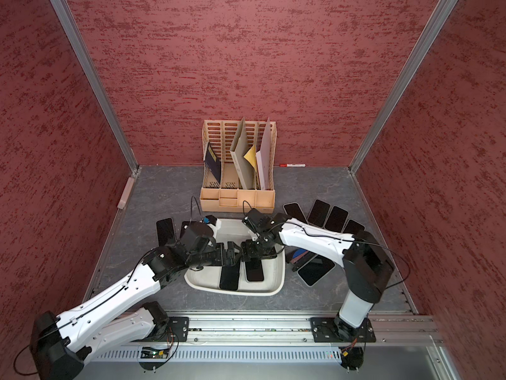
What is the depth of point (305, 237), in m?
0.560
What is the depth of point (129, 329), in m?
0.567
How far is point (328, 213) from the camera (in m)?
1.043
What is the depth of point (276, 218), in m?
0.652
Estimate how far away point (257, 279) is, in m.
0.813
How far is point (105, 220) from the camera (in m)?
1.010
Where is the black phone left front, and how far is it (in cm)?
(166, 227), 99.7 cm
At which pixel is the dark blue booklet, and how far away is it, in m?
(212, 161), 1.138 m
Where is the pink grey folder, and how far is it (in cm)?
(263, 173), 95.9 cm
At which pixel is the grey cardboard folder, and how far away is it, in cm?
(247, 171), 102.9 cm
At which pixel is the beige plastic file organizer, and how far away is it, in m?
(239, 158), 0.916 m
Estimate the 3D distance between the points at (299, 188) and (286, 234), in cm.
59.9
